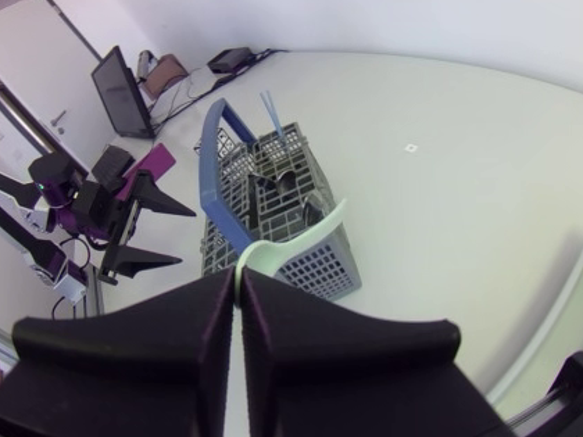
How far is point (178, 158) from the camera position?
2.794 feet

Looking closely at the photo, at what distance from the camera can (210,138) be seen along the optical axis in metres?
0.300

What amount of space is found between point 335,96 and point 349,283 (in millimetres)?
464

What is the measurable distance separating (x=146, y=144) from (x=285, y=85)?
61.3 centimetres

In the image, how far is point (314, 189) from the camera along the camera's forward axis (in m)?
0.331

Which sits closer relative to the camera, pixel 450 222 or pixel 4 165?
pixel 450 222

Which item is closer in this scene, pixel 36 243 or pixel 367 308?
pixel 367 308

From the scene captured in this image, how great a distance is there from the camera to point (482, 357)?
0.818ft

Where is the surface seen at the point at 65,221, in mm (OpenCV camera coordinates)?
(-304, 10, 351)

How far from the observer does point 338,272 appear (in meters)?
0.341

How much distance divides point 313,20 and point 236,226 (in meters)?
0.786

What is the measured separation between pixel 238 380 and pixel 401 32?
0.741 m

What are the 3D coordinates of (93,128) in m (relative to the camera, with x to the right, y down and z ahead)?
(-1.412, -0.641, 1.884)

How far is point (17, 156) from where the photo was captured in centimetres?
199.4

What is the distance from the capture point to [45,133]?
7.158ft

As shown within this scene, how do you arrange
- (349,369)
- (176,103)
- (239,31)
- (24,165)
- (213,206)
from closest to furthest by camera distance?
1. (349,369)
2. (213,206)
3. (239,31)
4. (176,103)
5. (24,165)

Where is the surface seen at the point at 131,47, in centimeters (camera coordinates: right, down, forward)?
(-131.5, -144.2, 212.6)

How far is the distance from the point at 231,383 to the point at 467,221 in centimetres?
35.0

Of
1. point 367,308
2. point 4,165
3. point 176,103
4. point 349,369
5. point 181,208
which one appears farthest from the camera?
point 4,165

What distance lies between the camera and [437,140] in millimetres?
446

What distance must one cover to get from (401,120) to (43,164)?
0.564 meters

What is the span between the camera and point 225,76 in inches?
43.51

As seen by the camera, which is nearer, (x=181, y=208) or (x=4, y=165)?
(x=181, y=208)
